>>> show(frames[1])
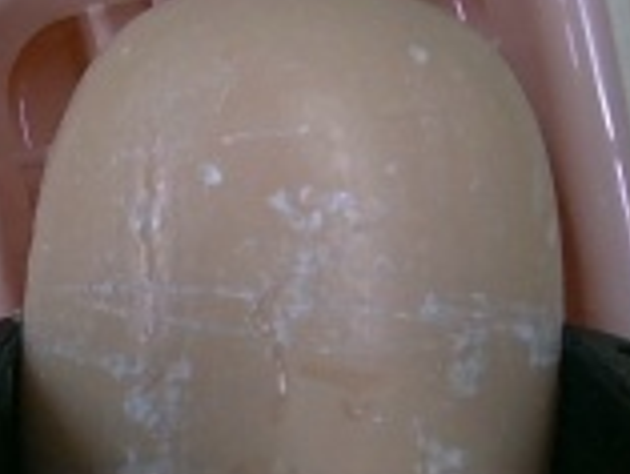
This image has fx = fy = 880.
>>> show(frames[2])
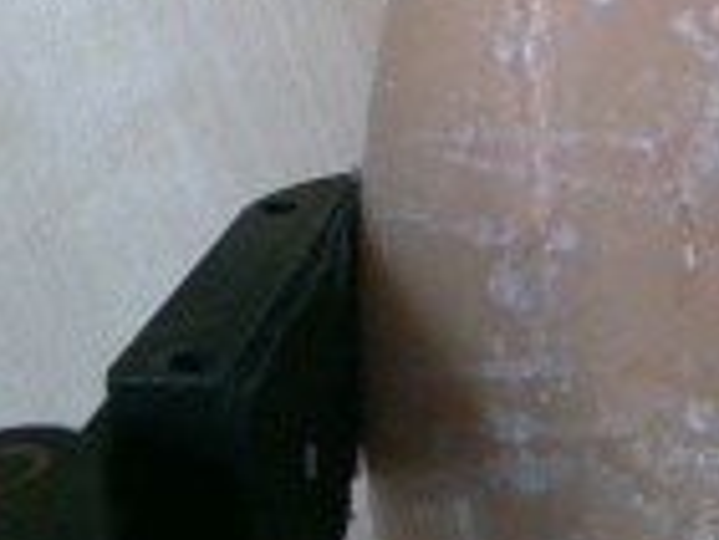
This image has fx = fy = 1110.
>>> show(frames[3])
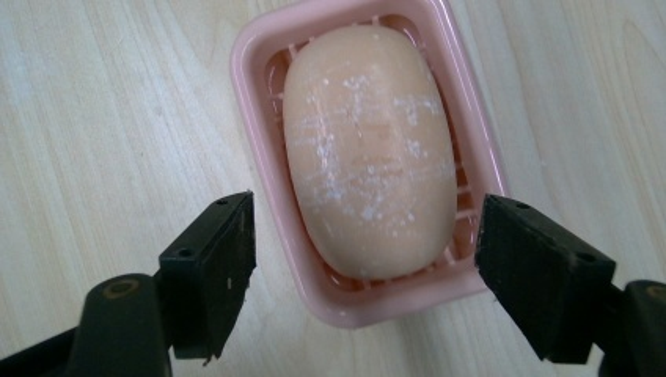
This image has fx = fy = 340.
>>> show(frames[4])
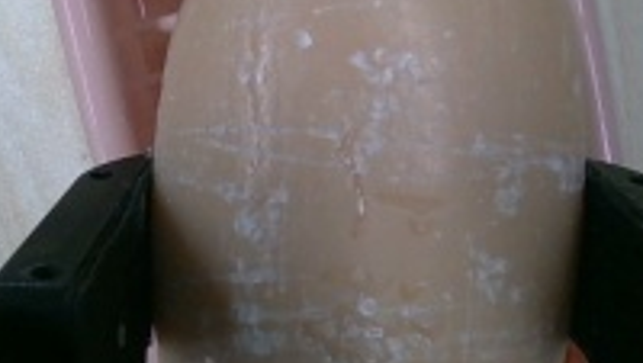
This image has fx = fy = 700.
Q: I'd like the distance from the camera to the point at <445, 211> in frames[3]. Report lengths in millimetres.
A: 116 mm
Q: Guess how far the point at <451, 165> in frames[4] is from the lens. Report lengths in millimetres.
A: 75 mm
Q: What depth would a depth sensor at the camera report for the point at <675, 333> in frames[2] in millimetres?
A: 72 mm
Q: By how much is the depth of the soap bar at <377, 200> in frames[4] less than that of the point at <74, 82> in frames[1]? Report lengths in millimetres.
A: 34 mm
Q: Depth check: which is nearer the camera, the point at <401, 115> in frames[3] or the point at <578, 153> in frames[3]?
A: the point at <401, 115> in frames[3]
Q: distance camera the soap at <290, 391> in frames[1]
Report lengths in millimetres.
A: 73 mm
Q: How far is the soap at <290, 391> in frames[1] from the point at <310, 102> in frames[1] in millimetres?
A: 25 mm
